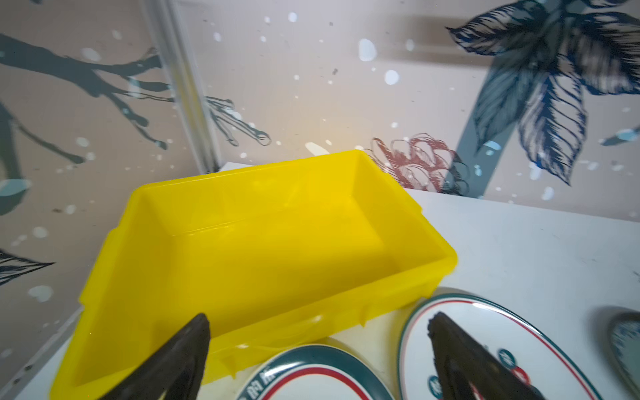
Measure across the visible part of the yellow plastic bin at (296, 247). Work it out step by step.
Physical size ≈ 37.5 cm
Opposite edges: (80, 300), (443, 238)
Size in pixels = √((443 − 80)² + (300 − 238)²) = 368 px
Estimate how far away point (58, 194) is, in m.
0.30
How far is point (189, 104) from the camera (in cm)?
47.3
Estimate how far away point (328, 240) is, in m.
0.37
